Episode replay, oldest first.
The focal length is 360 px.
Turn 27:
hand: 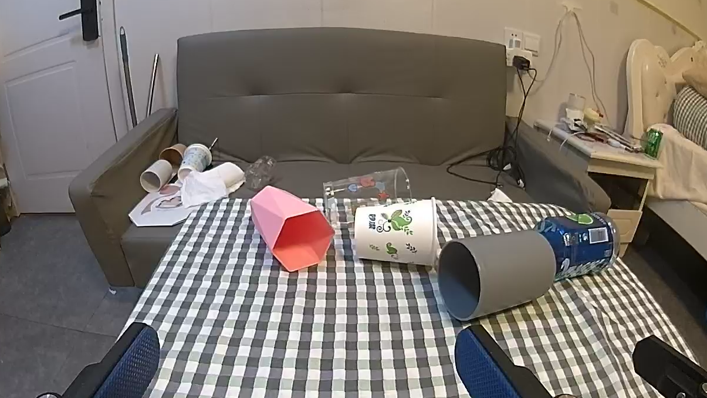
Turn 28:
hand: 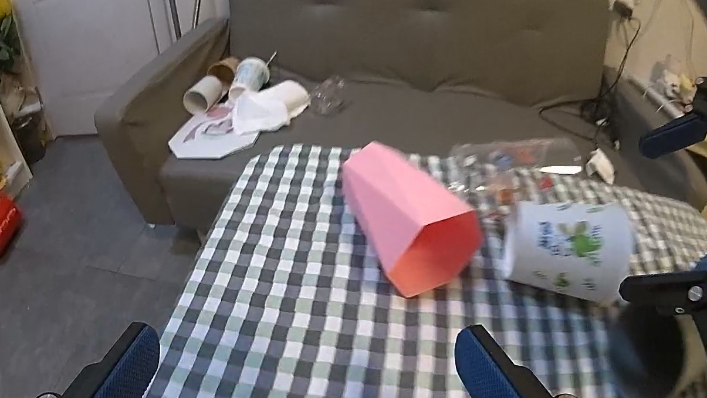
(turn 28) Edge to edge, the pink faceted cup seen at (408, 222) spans 5.8 cm.
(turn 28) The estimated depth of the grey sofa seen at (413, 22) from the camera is 85.2 cm.
